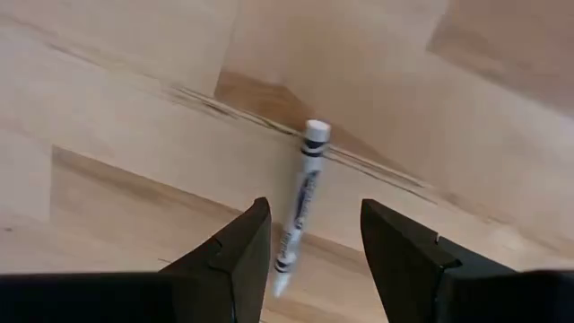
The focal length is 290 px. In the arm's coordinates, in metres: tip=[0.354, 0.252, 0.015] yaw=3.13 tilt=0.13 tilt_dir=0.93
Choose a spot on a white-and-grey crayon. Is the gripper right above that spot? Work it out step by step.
White-and-grey crayon: pixel (317, 131)
Where the gripper would land: (320, 185)
Error right in the image ≈ -0.002 m
Error up in the image ≈ 0.025 m
Image right, in the arm's axes = (cos(yaw), sin(yaw)) = (cos(3.13), sin(3.13)) = (-1.000, 0.012)
Image up, in the arm's axes = (-sin(yaw), cos(yaw)) = (-0.012, -1.000)
Move = error right × image right + error up × image up = -0.002 × (-1.000, 0.012) + 0.025 × (-0.012, -1.000) = (0.002, -0.025) m
Target = tip + move = (0.354, 0.252) + (0.002, -0.025) = (0.356, 0.227) m
Length of the move = √(0.002² + (-0.025)²) = 0.025 m
Lined up (within 0.02 m)? 0.025 ≥ 0.02, so no
